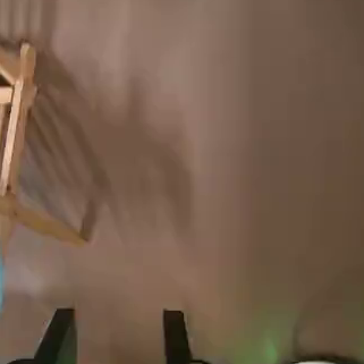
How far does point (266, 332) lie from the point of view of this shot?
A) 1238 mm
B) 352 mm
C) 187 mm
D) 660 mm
D
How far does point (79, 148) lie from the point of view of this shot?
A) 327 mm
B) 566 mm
B
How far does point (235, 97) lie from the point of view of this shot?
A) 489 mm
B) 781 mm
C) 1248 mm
A
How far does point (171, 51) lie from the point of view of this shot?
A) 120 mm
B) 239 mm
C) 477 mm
C
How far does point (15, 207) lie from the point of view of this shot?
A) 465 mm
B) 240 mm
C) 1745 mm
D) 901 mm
A
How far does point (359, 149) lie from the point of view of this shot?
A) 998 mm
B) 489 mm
B
